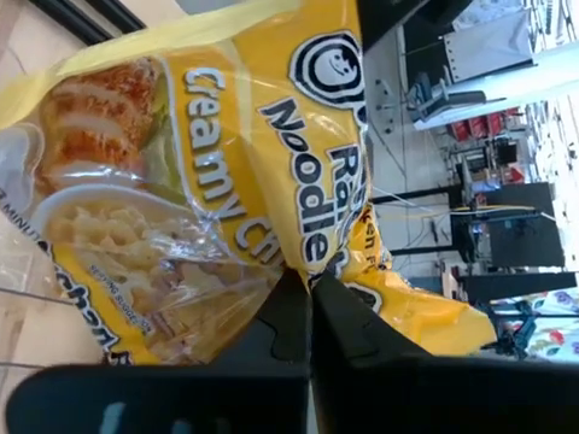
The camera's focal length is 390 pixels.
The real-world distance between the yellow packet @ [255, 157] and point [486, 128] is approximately 5.5 m.
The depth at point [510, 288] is 3.3 m.
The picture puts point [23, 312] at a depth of 0.3 m.
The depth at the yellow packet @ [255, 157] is 0.1 m.
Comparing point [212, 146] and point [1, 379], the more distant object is point [1, 379].
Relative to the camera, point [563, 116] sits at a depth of 4.2 m.
